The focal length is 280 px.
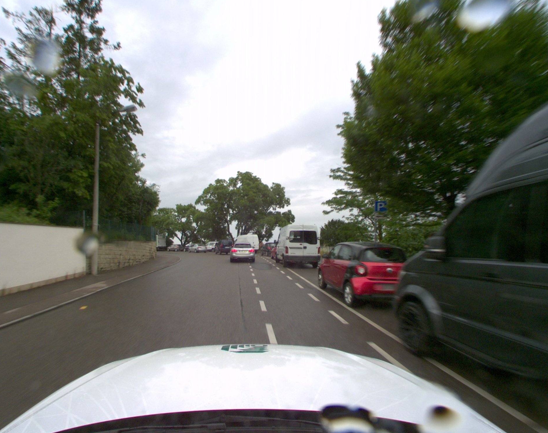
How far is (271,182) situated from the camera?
5008 centimetres

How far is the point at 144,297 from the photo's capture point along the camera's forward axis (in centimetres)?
736

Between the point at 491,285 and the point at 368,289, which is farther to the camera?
the point at 368,289

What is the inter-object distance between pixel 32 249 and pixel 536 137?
12927 millimetres

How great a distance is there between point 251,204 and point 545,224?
41.2m

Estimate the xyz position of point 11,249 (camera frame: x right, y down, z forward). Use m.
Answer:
(-8.71, 1.05, 8.31)

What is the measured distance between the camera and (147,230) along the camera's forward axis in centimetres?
2205

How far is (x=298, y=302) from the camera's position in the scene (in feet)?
22.9

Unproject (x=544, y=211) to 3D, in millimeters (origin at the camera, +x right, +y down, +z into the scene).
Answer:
(2277, -29, 2735)

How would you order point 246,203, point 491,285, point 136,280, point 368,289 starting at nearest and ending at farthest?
point 491,285 < point 368,289 < point 136,280 < point 246,203

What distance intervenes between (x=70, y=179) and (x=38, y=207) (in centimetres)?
288

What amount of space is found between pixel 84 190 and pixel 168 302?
892cm

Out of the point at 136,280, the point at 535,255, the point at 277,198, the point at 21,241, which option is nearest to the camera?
the point at 535,255

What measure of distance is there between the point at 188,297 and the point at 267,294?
2.21 metres

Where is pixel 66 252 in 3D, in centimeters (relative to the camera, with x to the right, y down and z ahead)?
(-905, 153, 1117)

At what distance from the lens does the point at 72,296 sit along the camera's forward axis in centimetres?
767

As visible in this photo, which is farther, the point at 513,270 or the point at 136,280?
the point at 136,280

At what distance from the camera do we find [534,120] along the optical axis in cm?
303

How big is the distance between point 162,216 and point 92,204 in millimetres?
48735

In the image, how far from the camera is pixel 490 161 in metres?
3.38

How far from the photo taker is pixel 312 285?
9735 mm

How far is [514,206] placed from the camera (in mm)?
2988

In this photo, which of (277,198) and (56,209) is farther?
(277,198)
